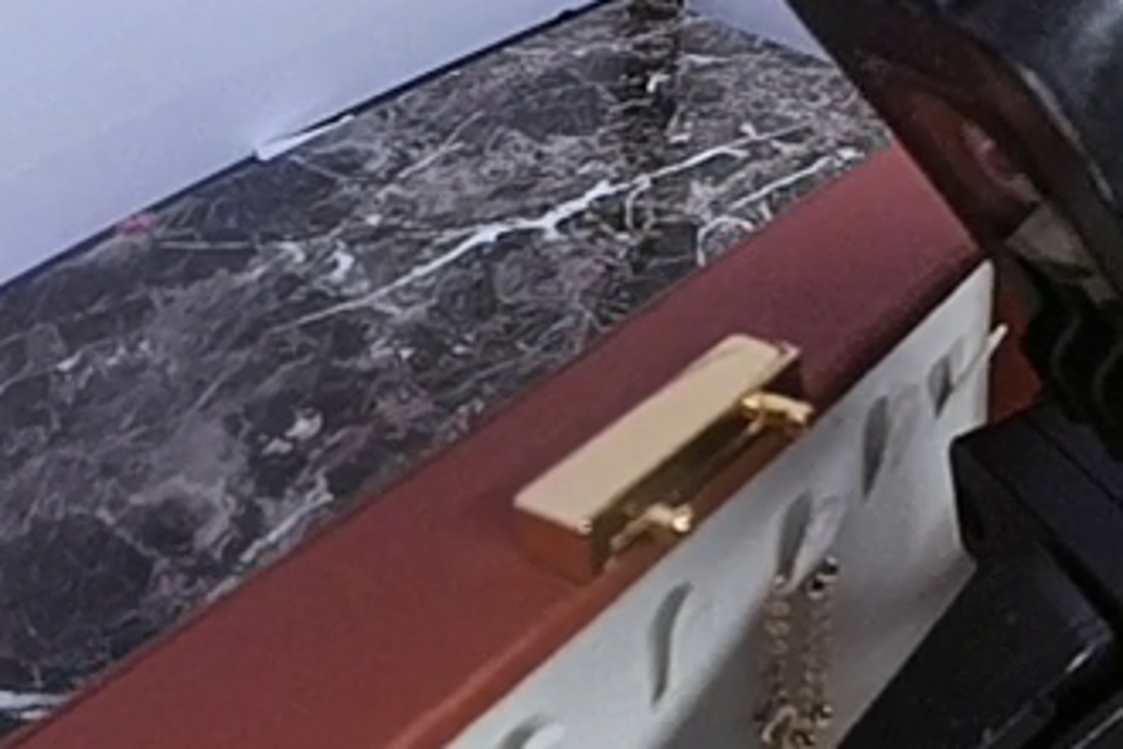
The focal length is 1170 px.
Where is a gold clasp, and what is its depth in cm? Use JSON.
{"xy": [668, 464], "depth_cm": 9.8}
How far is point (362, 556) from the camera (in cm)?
10.2
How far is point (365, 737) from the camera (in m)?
0.08
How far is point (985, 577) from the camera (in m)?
0.12
